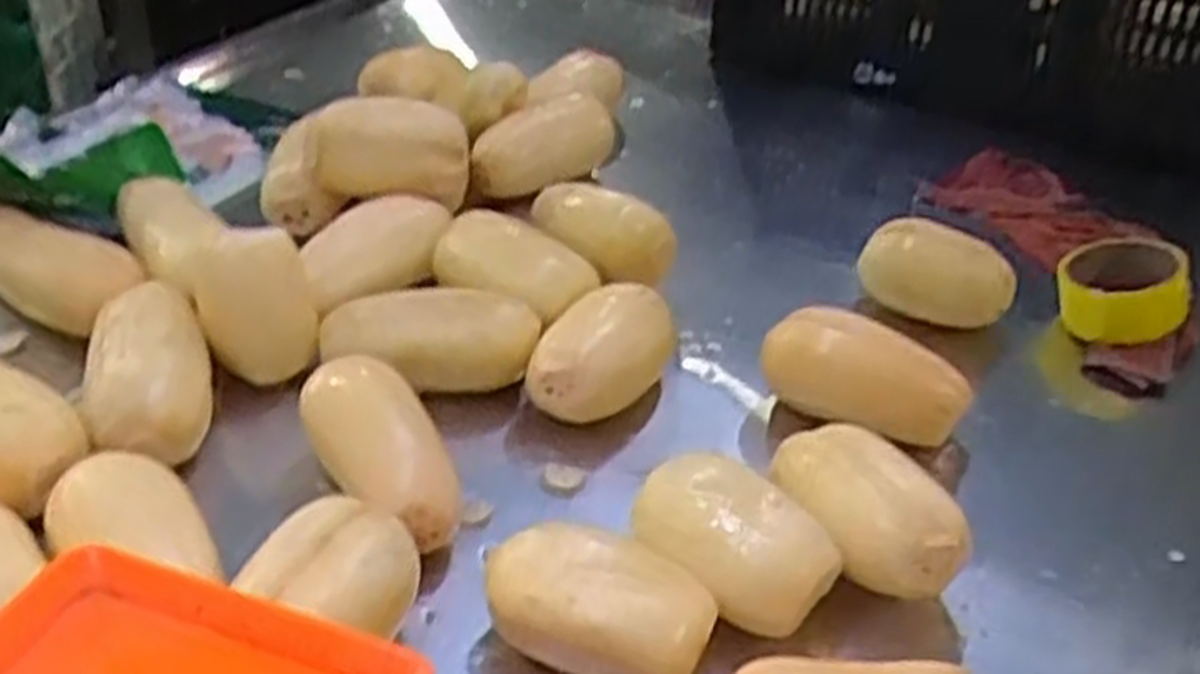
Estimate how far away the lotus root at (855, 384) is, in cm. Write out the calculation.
Edges: (762, 343), (971, 405)
Actual span: about 15.4 cm
Span in the image = sqrt((971 - 762)^2 + (405 - 343)^2) = 218 px
Focal length: about 1200 px
Depth = focal length * actual span / span in the image = 1200 * 15.4 / 218 = 84.8 cm
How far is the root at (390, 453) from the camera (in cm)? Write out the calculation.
Edges: (330, 360), (440, 548)
Actual span: about 13.6 cm
Span in the image = sqrt((440 - 330)^2 + (548 - 360)^2) = 218 px
Depth = focal length * actual span / span in the image = 1200 * 13.6 / 218 = 74.9 cm
